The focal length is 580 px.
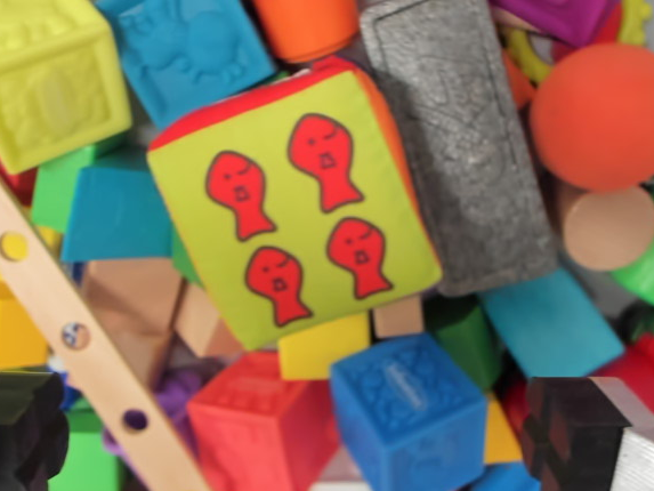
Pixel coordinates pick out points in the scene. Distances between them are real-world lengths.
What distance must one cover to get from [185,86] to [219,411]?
6.11 inches

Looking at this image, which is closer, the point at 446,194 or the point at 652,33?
the point at 446,194

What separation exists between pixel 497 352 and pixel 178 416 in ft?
0.560

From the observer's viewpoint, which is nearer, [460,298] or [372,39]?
[372,39]

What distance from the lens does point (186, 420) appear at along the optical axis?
31.1cm

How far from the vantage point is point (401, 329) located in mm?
283

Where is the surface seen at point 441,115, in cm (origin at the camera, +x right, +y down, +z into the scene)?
(4.7, -5.4, 24.0)

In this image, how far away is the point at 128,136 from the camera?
296 millimetres

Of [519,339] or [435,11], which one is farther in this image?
[519,339]

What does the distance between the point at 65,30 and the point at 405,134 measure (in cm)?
13.9

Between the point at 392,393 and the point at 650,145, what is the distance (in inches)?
5.78

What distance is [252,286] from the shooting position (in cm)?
19.4

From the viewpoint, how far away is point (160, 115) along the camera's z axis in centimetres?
24.0

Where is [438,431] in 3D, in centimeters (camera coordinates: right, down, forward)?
(4.8, 7.9, 24.9)

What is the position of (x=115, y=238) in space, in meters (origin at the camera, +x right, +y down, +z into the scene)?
(-0.098, -0.003, 0.268)

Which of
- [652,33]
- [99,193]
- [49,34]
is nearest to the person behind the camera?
[49,34]

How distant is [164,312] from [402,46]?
0.180 metres

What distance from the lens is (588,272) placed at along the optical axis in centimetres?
31.4

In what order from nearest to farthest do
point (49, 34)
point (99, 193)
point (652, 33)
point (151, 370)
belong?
1. point (49, 34)
2. point (99, 193)
3. point (652, 33)
4. point (151, 370)

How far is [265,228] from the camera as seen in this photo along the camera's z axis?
189mm

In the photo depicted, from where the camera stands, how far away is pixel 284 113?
181mm

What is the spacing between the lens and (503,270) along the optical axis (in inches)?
9.79

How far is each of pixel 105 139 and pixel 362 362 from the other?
0.525 ft
